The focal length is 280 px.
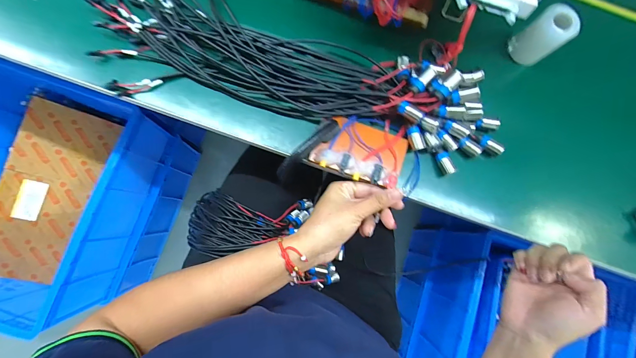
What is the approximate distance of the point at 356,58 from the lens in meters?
0.391

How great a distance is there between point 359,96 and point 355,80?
0.032 m

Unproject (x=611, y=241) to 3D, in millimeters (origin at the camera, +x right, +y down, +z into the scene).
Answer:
(470, 101, 453)

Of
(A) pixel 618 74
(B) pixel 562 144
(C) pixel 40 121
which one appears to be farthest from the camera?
(C) pixel 40 121

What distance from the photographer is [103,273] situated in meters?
0.747

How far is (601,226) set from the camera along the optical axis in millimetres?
470

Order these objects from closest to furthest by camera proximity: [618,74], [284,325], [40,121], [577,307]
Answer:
[284,325] < [577,307] < [618,74] < [40,121]

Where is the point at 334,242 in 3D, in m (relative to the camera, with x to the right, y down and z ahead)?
(0.019, 0.072, 0.323)

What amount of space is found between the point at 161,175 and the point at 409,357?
0.908 meters

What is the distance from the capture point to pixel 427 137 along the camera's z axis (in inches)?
14.53

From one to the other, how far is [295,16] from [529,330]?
501 mm

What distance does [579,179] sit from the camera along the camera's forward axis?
0.550 m

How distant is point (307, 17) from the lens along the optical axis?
41.9 cm

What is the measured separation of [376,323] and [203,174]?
86.5cm

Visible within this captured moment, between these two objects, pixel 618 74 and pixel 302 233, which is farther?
pixel 618 74

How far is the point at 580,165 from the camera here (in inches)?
22.02

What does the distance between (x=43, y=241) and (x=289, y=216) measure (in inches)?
28.48

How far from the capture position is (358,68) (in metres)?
0.389

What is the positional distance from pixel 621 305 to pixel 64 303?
1296 millimetres

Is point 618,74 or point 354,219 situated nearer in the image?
point 354,219

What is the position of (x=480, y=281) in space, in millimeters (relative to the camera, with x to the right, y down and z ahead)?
(372, 234, 646)

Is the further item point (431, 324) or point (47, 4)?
point (47, 4)

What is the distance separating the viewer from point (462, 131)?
35.6 cm
